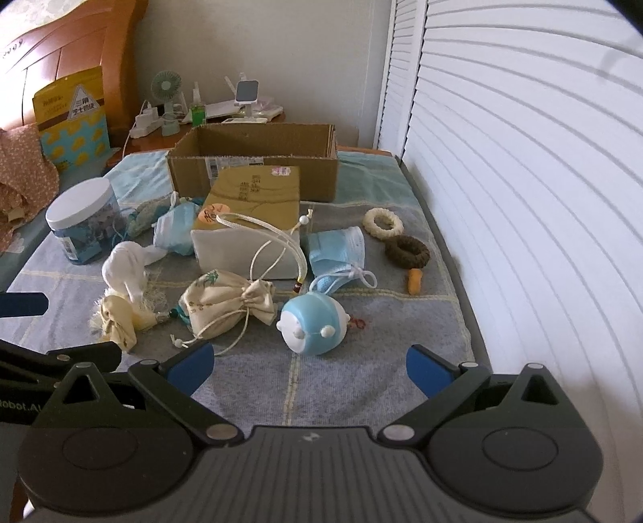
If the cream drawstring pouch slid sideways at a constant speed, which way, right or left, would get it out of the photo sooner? Left.
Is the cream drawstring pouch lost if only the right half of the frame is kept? Yes.
